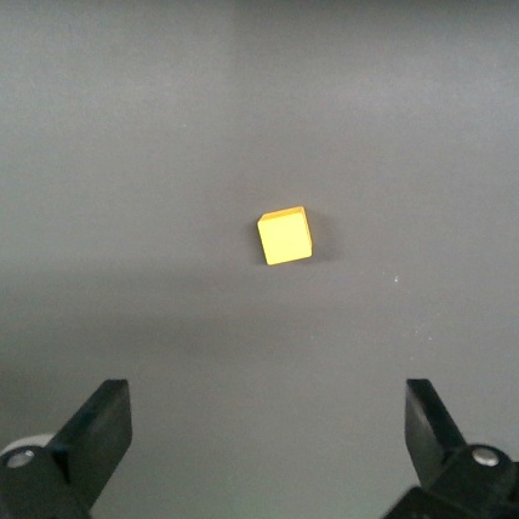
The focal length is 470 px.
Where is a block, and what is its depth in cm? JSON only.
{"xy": [286, 235], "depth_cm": 51.0}
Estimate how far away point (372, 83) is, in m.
0.525
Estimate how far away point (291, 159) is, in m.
0.545
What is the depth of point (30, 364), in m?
0.611
